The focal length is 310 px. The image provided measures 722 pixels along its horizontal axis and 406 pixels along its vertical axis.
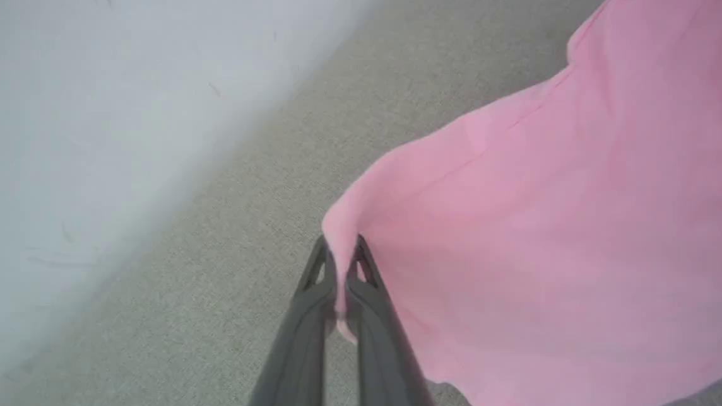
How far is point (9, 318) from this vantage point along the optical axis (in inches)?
13.44

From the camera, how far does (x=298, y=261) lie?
23.7 centimetres

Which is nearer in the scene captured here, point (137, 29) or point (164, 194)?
point (137, 29)

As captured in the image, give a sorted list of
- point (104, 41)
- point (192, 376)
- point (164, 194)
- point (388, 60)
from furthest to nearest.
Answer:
point (164, 194) → point (388, 60) → point (104, 41) → point (192, 376)

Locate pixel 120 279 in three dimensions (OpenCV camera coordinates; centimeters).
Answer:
(-22.3, 7.1, 27.4)

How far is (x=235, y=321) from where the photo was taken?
22.5 cm

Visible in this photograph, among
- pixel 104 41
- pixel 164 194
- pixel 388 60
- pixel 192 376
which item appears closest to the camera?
pixel 192 376

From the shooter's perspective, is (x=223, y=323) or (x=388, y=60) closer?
(x=223, y=323)

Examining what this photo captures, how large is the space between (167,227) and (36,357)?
15.8cm

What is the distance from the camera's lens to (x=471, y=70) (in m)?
0.30

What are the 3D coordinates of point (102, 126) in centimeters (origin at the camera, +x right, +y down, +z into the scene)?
(-26.4, -7.8, 29.8)

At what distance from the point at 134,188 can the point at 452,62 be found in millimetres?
397

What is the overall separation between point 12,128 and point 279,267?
0.27 metres

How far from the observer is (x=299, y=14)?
384mm

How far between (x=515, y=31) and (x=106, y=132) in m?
0.44

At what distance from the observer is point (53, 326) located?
10.43 inches

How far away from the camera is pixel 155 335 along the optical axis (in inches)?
9.24

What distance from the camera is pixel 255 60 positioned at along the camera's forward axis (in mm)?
382

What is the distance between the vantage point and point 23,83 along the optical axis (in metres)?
0.23

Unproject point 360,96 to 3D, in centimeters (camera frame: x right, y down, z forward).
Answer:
(-0.1, -10.9, 31.8)

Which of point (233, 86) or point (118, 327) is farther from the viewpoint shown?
point (233, 86)

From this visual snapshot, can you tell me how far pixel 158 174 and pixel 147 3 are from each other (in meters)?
0.20

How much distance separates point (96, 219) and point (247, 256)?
251 millimetres
